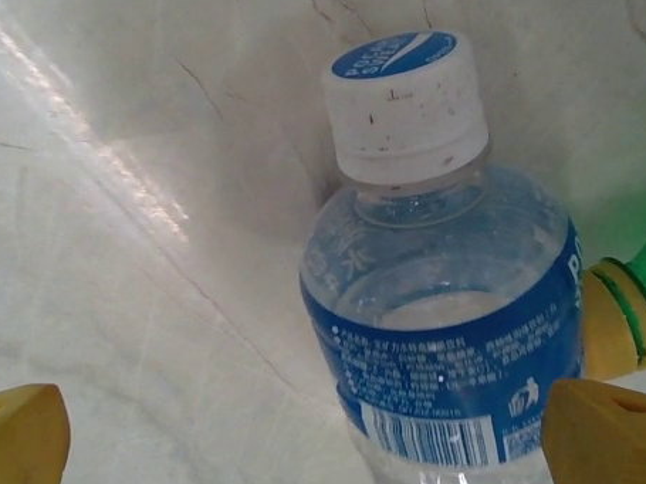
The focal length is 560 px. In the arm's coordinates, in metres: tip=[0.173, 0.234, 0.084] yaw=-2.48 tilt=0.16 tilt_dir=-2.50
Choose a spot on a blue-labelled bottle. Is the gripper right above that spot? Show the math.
Blue-labelled bottle: at (446, 330)
Where the gripper would land: (261, 214)
Error right in the image ≈ 0.029 m
Error up in the image ≈ 0.005 m (measured parallel to the ground, though from here the point appears below the landing spot)
Image right, in the arm's axes = (cos(yaw), sin(yaw)) = (cos(-2.48), sin(-2.48)) = (-0.789, -0.614)
Image up, in the arm's axes = (-sin(yaw), cos(yaw)) = (0.614, -0.789)
Move = error right · image right + error up · image up = 0.029 · (-0.789, -0.614) + 0.005 · (0.614, -0.789) = (-0.020, -0.022) m
New position = tip + move = (0.173, 0.234) + (-0.020, -0.022) = (0.153, 0.212) m
Length of the move = √((-0.020)² + (-0.022)²) = 0.030 m
Lined up (within 0.02 m)? 0.030 ≥ 0.02, so no
